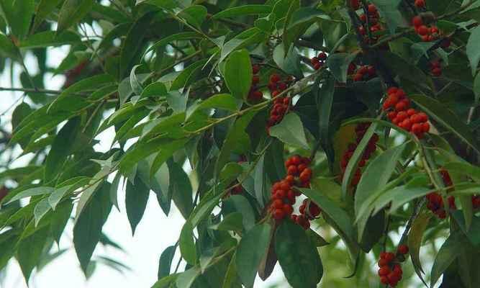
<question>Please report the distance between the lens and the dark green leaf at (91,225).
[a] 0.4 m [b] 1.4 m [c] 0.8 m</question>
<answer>[b] 1.4 m</answer>
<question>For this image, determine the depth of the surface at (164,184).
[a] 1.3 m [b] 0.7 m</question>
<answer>[a] 1.3 m</answer>
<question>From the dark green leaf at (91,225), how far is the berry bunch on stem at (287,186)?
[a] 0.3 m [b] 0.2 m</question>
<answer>[a] 0.3 m</answer>
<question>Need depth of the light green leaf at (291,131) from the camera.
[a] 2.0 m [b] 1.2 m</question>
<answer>[b] 1.2 m</answer>
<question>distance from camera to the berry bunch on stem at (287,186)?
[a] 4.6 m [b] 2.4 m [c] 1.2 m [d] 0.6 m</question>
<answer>[c] 1.2 m</answer>
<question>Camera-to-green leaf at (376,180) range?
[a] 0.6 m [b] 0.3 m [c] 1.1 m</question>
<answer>[c] 1.1 m</answer>
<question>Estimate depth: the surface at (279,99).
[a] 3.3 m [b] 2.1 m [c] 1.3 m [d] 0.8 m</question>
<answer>[c] 1.3 m</answer>
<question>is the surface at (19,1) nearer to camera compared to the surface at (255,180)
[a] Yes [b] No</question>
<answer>[b] No</answer>
